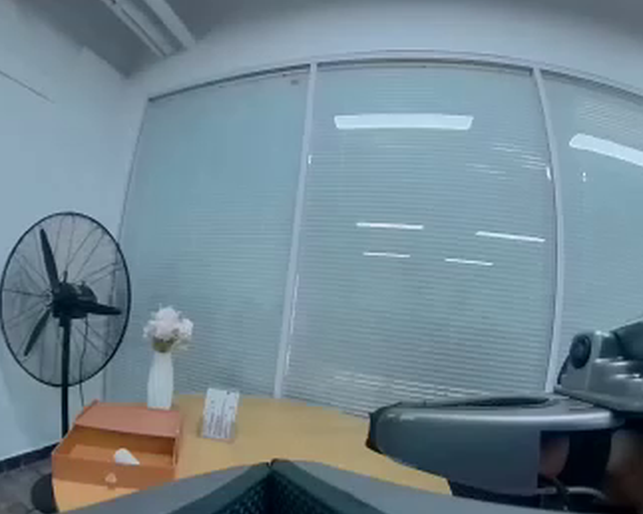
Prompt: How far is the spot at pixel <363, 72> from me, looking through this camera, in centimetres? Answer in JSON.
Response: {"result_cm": 147}

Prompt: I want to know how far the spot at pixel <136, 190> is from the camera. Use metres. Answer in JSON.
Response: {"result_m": 1.63}

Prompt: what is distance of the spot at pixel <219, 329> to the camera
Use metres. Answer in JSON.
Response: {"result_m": 1.33}

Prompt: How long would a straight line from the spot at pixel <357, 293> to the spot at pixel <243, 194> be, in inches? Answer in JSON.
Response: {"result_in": 29}

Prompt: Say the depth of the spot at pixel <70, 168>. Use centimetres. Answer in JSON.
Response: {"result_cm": 144}

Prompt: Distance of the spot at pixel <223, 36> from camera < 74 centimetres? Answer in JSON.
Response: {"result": false}

